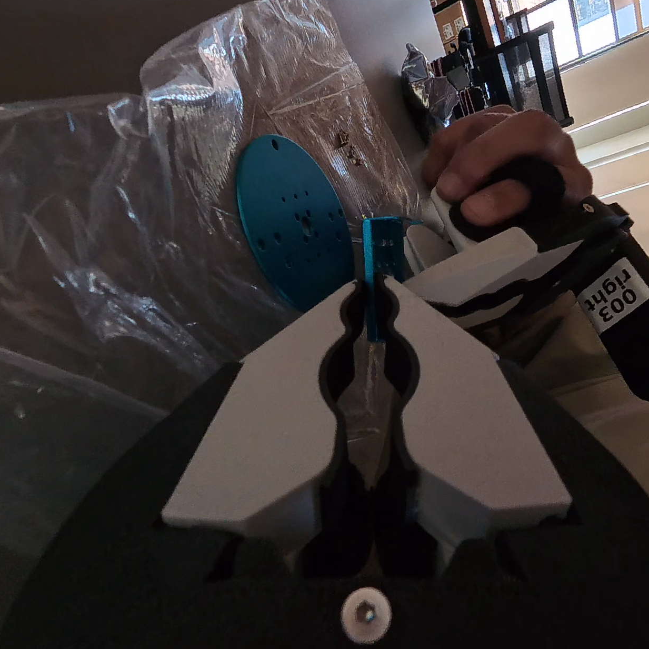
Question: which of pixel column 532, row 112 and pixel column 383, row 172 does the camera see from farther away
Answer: pixel column 383, row 172

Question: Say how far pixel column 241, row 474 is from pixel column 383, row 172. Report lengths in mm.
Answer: 260 mm

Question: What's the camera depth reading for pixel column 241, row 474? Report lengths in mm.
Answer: 73 mm

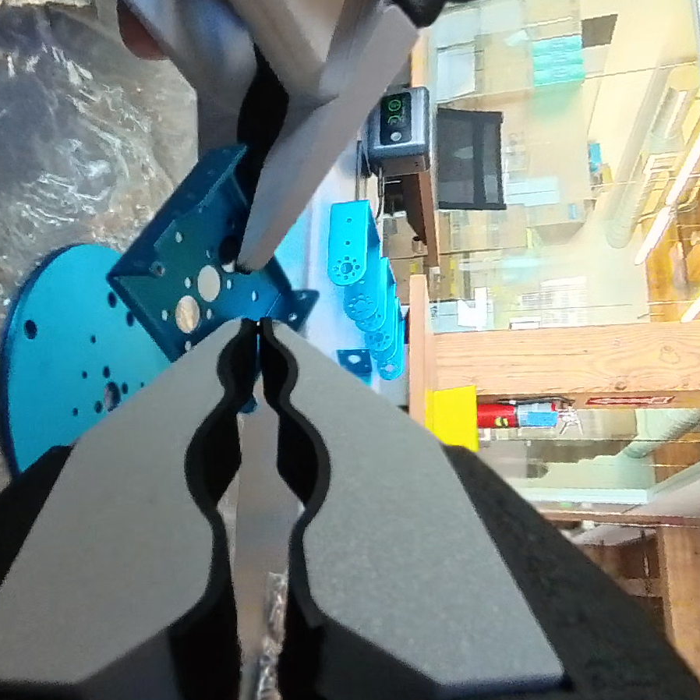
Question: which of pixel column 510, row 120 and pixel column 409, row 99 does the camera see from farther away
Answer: pixel column 510, row 120

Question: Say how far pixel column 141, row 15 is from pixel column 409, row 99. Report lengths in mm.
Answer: 560 mm

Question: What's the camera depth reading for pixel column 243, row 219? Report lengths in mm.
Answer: 150 mm

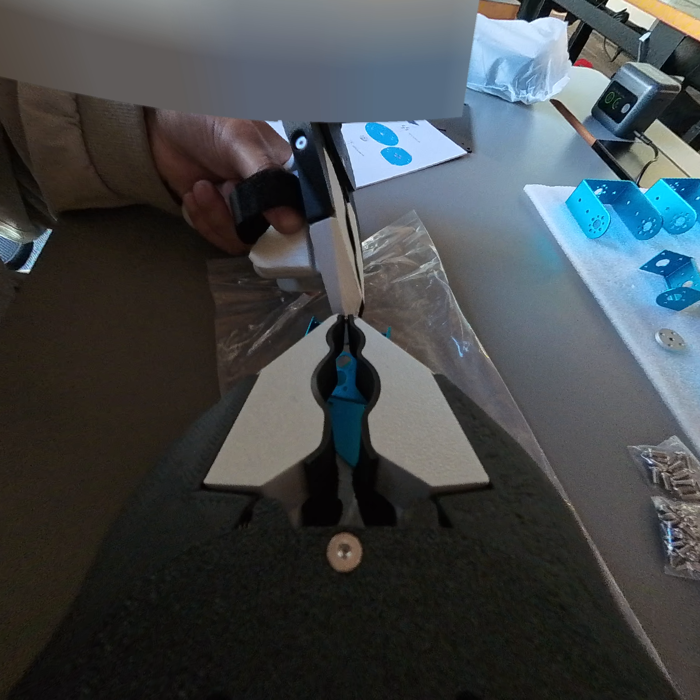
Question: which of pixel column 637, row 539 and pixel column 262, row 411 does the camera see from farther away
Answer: pixel column 637, row 539

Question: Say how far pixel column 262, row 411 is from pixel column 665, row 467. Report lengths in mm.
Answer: 247 mm

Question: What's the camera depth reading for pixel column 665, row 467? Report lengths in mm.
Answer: 181 mm

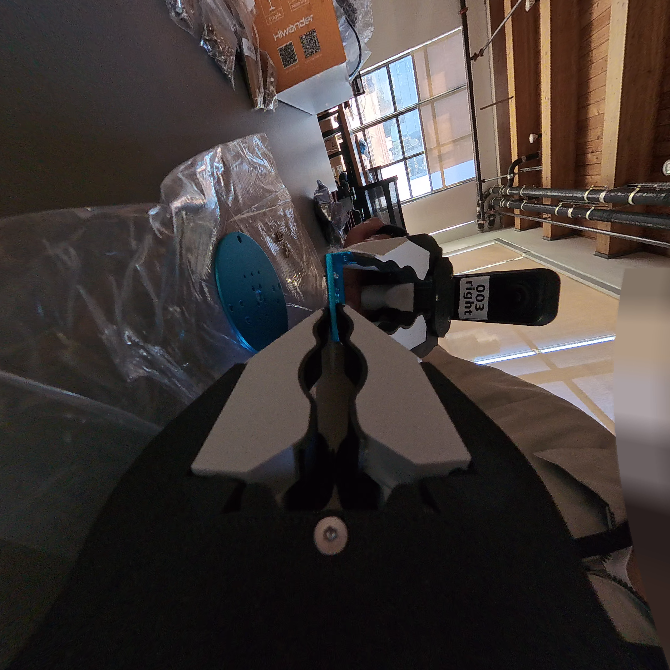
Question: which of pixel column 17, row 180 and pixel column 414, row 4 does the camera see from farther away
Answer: pixel column 414, row 4

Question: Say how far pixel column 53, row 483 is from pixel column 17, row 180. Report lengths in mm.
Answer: 78 mm

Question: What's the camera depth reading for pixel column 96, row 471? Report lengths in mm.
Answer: 78 mm

